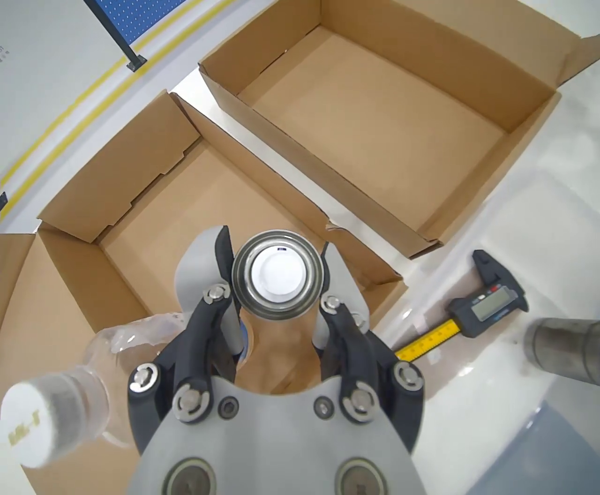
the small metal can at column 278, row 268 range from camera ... 11.1 cm
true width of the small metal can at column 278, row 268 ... 4.5 cm
